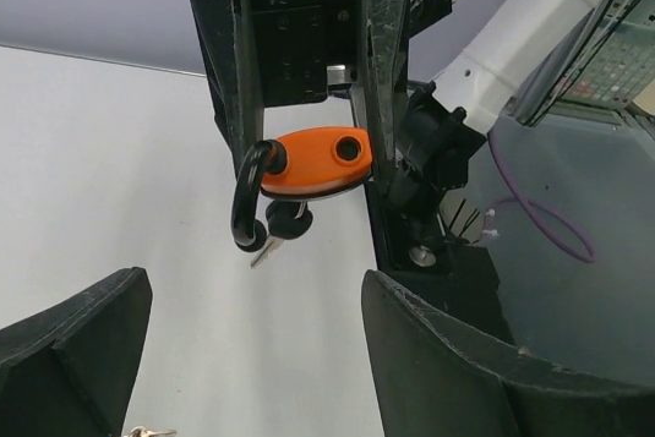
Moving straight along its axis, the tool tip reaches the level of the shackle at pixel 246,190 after 1.3 cm.
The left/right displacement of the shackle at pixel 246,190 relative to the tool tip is 0.2 cm left.
